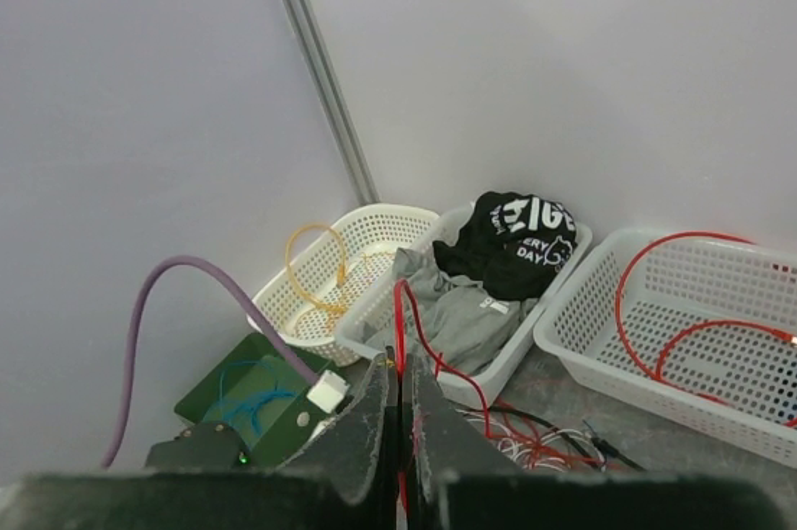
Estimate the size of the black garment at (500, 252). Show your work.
Actual span ≈ 14.6 cm
Edge pixels: (483, 287), (529, 196)
Span in pixels = √((529 − 483)² + (287 − 196)²) = 102 px
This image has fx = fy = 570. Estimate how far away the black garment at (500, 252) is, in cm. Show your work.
Distance = focal length × actual span / span in pixels = 570 × 14.6 / 102 = 81.6 cm
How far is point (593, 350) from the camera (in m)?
0.780
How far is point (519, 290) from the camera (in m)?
0.786
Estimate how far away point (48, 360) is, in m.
0.735
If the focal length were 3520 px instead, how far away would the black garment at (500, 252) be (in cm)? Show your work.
Distance = focal length × actual span / span in pixels = 3520 × 14.6 / 102 = 503.8 cm
